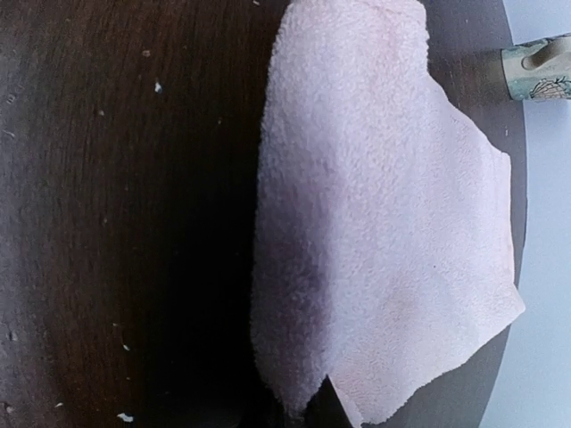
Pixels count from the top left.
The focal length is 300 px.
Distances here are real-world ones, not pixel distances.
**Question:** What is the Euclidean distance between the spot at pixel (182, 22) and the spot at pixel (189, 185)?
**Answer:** 4.6 cm

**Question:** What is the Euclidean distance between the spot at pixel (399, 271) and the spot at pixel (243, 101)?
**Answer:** 8.4 cm

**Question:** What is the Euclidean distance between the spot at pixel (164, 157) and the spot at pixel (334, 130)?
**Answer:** 4.2 cm

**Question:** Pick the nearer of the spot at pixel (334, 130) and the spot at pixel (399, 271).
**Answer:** The spot at pixel (334, 130)

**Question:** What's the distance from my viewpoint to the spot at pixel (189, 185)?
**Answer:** 7.4 cm

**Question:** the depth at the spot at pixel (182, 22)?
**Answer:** 6.8 cm

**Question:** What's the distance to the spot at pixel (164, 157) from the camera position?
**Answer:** 7.0 cm

